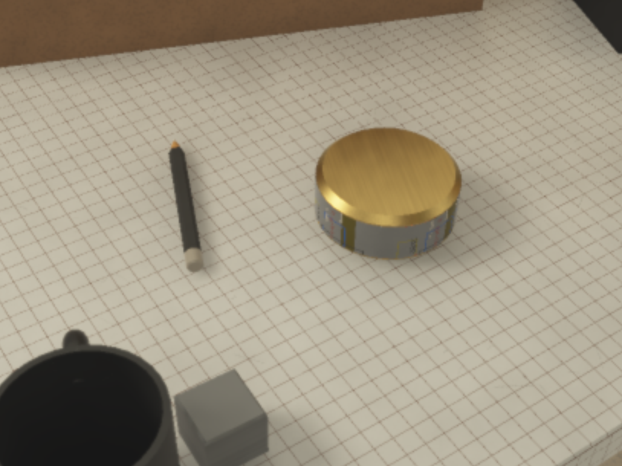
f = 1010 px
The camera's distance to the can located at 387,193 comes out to 56.9 cm.
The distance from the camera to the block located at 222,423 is 46.1 cm.
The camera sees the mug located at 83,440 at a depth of 43.0 cm.
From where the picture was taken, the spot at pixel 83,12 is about 69.0 cm away.
